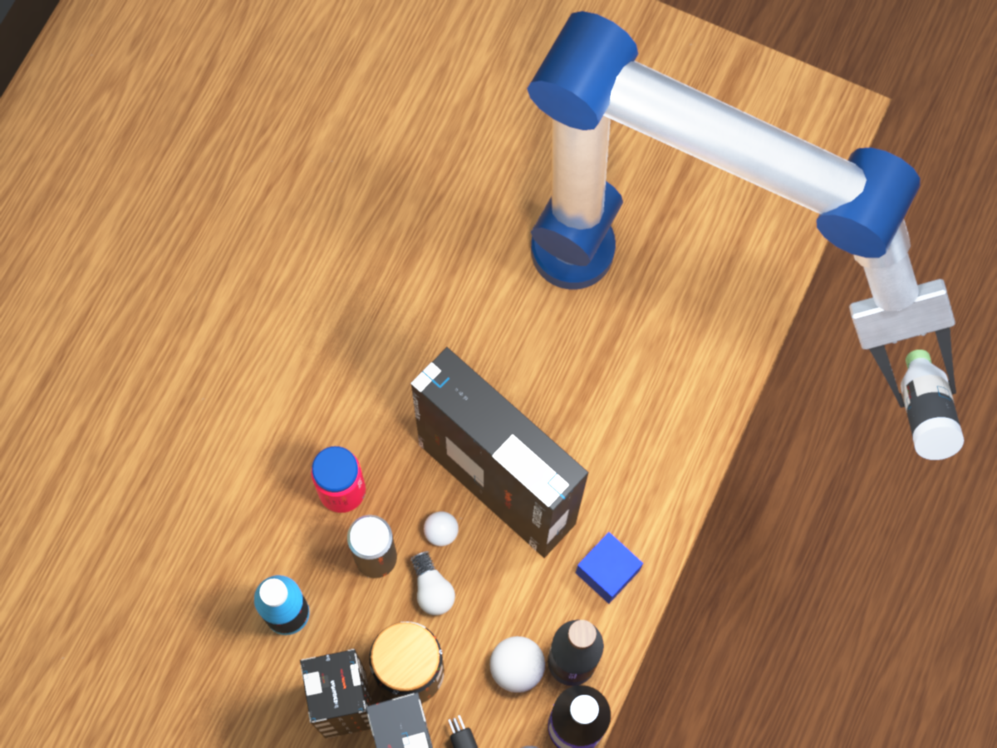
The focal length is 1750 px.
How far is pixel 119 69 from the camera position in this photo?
2377 millimetres

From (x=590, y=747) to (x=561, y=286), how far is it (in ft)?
1.963

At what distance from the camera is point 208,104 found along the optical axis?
93.04 inches

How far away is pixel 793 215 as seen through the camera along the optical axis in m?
2.324

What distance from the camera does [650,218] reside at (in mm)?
2321

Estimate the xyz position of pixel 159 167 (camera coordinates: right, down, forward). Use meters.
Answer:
(-0.452, -0.276, 2.336)

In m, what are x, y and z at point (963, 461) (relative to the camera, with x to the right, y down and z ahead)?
(0.786, 0.148, 2.961)

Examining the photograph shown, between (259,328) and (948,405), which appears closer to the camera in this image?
(948,405)

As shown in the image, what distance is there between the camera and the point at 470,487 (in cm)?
218.5

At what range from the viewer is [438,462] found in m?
2.220

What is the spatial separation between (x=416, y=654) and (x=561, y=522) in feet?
0.749

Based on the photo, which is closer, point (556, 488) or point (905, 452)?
point (556, 488)

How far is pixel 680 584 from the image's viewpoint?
2.896 meters

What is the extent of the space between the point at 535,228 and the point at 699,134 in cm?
37.5

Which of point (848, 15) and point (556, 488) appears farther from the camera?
point (848, 15)

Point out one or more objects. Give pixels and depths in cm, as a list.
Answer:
- jar (407, 661): 201.0 cm
- box (497, 452): 193.8 cm

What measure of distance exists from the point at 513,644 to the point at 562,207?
0.527m

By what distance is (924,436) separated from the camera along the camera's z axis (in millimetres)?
2085
